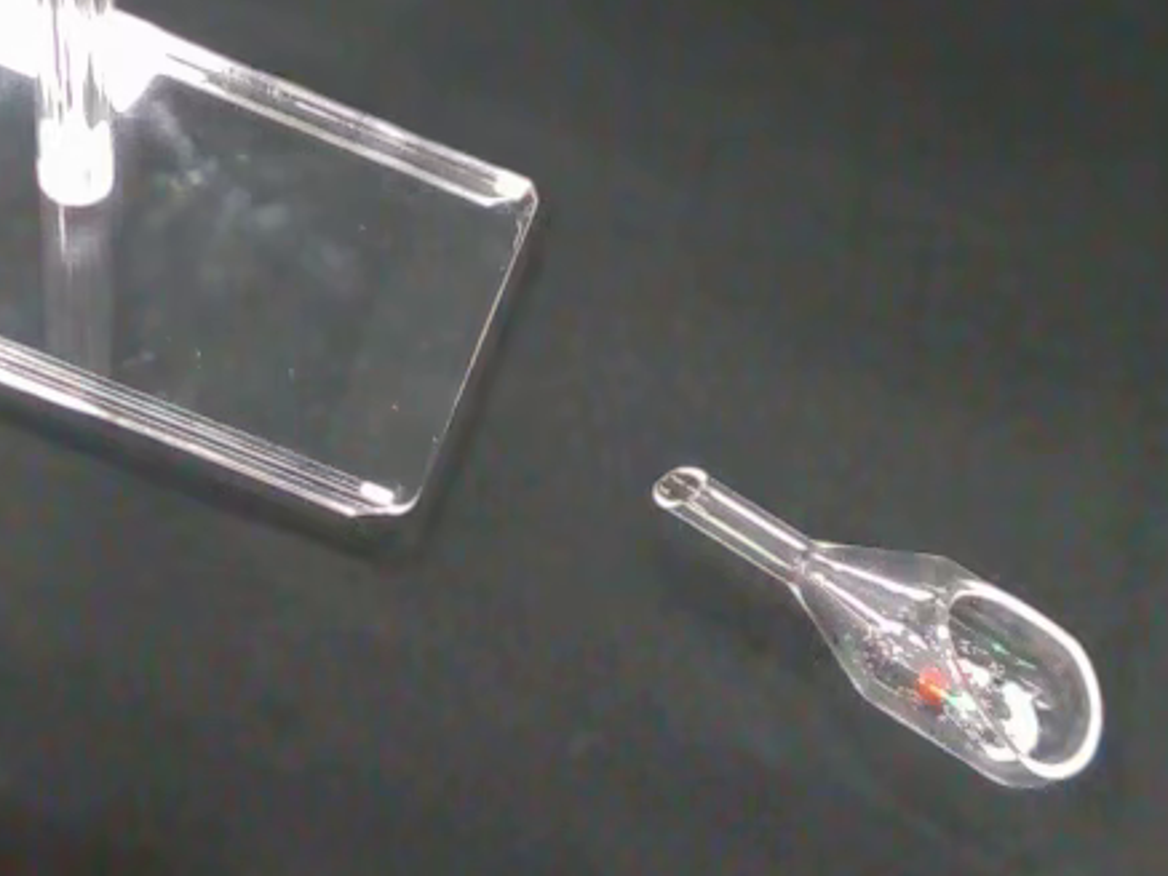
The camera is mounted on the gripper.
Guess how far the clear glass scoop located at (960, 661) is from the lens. 35.4cm
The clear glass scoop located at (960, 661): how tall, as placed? 1.9cm
